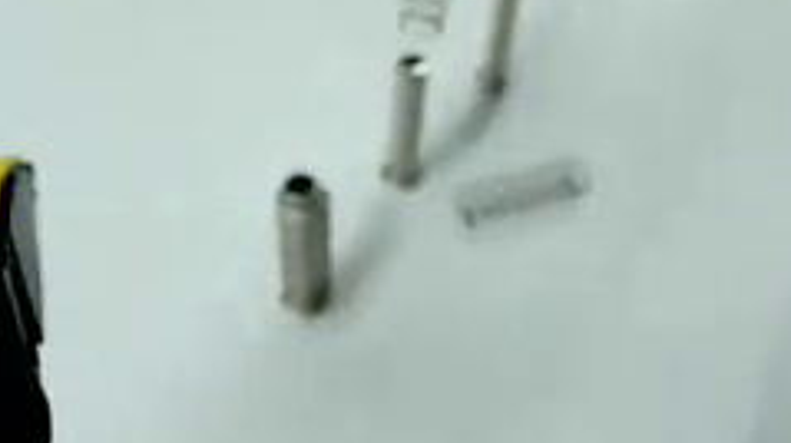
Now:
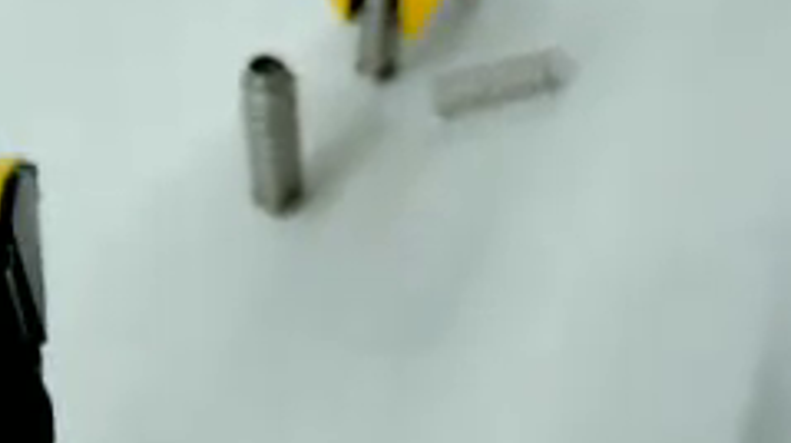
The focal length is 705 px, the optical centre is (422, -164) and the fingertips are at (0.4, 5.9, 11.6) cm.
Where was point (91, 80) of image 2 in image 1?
[119, 175]
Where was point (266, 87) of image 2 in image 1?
[299, 204]
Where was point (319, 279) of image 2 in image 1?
[341, 375]
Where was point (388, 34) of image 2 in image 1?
[413, 139]
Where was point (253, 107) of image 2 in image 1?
[285, 220]
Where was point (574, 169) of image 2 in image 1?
[591, 272]
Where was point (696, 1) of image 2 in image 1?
[713, 96]
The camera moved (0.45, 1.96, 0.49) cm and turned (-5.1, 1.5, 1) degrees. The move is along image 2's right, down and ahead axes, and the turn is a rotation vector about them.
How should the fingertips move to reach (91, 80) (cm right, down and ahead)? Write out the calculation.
Match in image 1: (119, 175)
Lens distortion: too large to triangulate
Depth by eye ≈ 23.7 cm
Right of the camera ≈ -12.7 cm
Down from the camera ≈ 9.4 cm
From the fingertips = (right, down, depth) - fingertips = (-12.7, 9.4, 23.7) - (0.4, 5.9, 11.6) = (-13.1, 3.5, 12.1) cm
Between the fingers? no
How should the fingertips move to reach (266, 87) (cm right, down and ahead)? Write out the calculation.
Match in image 1: (299, 204)
Lens distortion: too large to triangulate
Depth by eye ≈ 17.6 cm
Right of the camera ≈ -4.2 cm
Down from the camera ≈ 6.7 cm
From the fingertips = (right, down, depth) - fingertips = (-4.2, 6.7, 17.6) - (0.4, 5.9, 11.6) = (-4.6, 0.8, 6.0) cm
Between the fingers? no
